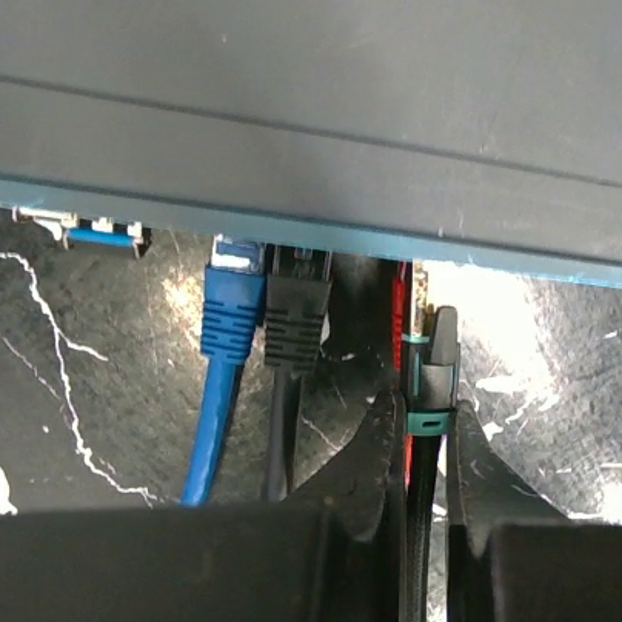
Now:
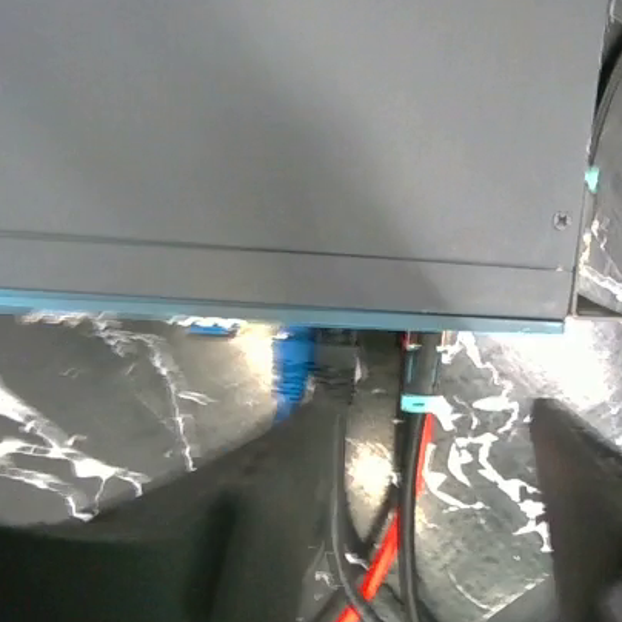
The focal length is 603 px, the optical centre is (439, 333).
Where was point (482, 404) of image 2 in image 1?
[488, 383]
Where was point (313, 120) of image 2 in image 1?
out of view
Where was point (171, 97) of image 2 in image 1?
out of view
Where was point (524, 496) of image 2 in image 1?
hidden
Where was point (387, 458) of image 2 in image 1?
hidden
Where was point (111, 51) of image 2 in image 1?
out of view
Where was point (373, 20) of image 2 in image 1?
out of view
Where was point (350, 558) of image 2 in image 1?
hidden
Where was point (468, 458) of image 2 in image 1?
hidden
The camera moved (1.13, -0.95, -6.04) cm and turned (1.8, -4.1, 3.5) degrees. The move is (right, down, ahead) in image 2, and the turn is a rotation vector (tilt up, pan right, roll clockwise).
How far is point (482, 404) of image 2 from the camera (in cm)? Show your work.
In image 1: (488, 383)
Lens distortion: small
Corrected for the turn = (488, 383) rotated by (-1.8, 4.1, -3.5) degrees = (536, 398)
Shift in x = 536 - 482 = 54 px
Pixels from centre = 536 - 439 = 97 px
Depth = (focal length * move right - pixels from centre * move ahead) / shift = (603 * 1.13 - 97 * (-6.04)) / 54 = (681.39 - (-585.88)) / 54 = 1267.27 / 54 = 23.5 cm
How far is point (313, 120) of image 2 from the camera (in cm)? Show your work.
In image 1: out of view, so can't triangulate
Depth ~ 16.3 cm
